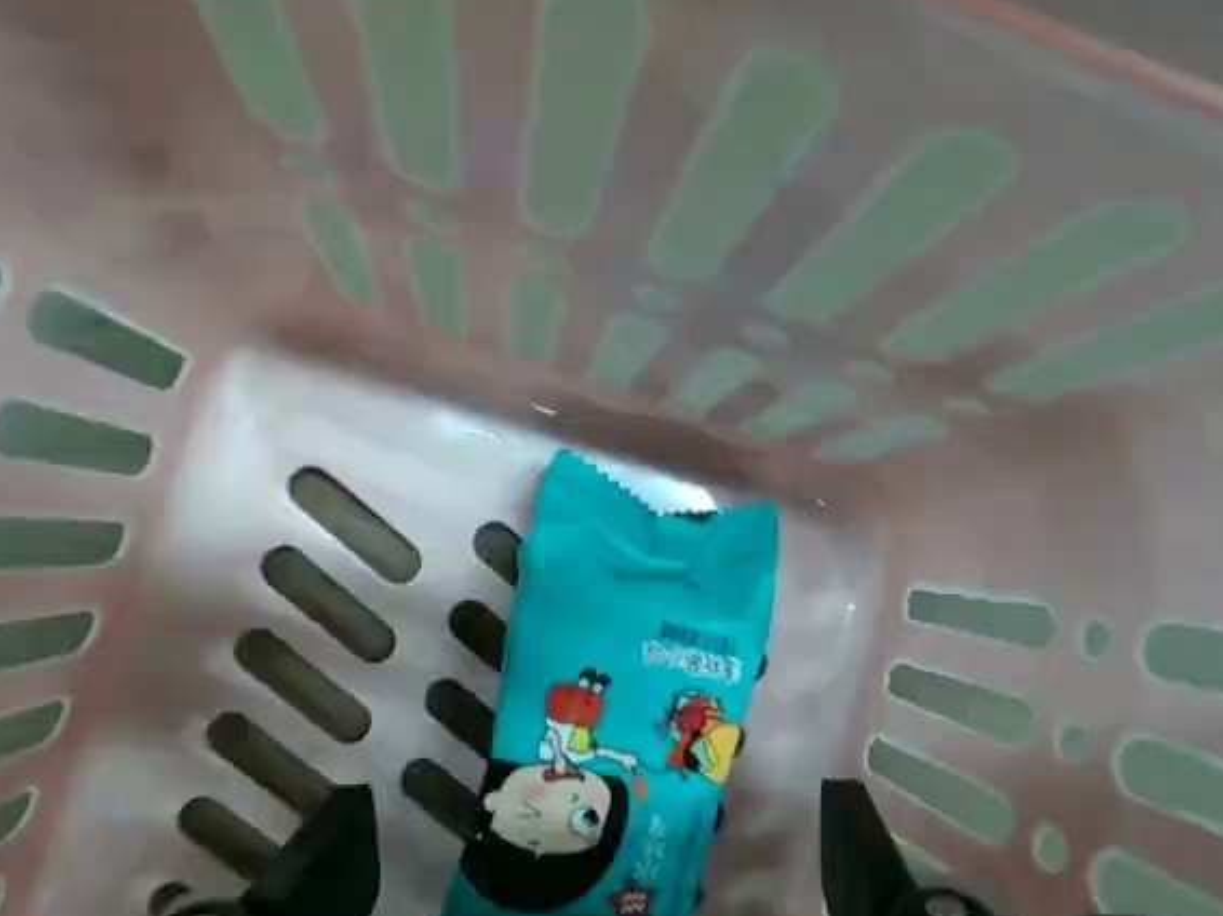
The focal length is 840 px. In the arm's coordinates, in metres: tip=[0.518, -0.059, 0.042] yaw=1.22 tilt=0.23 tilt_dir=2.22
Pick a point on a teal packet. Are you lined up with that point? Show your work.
Teal packet: at (608, 737)
Where the gripper would land: (605, 795)
Offset right in the picture: about 0.000 m
Offset up in the picture: about 0.012 m
Picture right, in the arm's axes = (cos(yaw), sin(yaw)) = (cos(1.22), sin(1.22)) = (0.344, 0.939)
Picture up, in the arm's axes = (-sin(yaw), cos(yaw)) = (-0.939, 0.344)
Move = offset right * picture right + offset up * picture up = 0.000 * (0.344, 0.939) + 0.012 * (-0.939, 0.344) = (-0.011, 0.004) m
Goal = tip + move = (0.518, -0.059) + (-0.011, 0.004) = (0.507, -0.055) m
Distance to move = sqrt((-0.011)^2 + 0.004^2) = 0.012 m
Lined up (within 0.02 m)? 0.012 < 0.02, so yes
